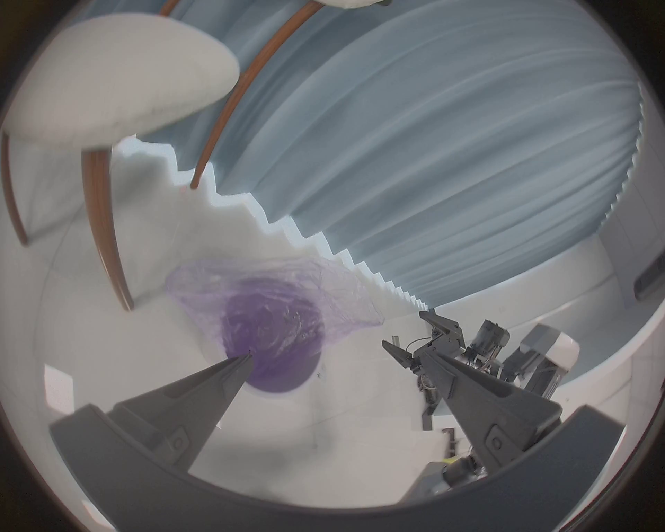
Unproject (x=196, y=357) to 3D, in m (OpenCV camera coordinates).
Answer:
(-0.326, 0.220, 0.341)

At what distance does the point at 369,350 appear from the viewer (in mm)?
893

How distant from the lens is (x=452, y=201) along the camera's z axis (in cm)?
67.0

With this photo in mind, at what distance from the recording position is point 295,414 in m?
0.47

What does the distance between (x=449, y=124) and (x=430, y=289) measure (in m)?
1.45

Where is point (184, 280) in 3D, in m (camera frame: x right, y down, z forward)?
(-0.378, 0.035, 0.380)

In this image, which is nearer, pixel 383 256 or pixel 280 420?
pixel 280 420

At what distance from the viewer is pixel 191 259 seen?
1.378ft

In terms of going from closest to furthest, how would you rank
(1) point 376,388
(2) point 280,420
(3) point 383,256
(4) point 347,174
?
(2) point 280,420, (4) point 347,174, (1) point 376,388, (3) point 383,256

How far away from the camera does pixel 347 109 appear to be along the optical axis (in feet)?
1.23

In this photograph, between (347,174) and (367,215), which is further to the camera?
(367,215)

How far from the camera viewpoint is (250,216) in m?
0.64

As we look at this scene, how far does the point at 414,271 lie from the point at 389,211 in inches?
26.92

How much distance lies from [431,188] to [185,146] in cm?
82.6

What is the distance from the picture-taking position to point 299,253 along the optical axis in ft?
2.53

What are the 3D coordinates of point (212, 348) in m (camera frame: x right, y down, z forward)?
(-0.299, 0.204, 0.374)

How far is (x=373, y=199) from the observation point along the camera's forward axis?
0.68 metres

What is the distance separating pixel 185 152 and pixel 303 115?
357 millimetres

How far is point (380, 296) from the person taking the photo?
1.19m

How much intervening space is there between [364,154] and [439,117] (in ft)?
0.86

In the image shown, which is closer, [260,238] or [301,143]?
[301,143]

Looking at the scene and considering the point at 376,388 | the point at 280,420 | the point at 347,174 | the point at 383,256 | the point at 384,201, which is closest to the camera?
the point at 280,420

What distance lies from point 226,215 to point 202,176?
0.589 ft
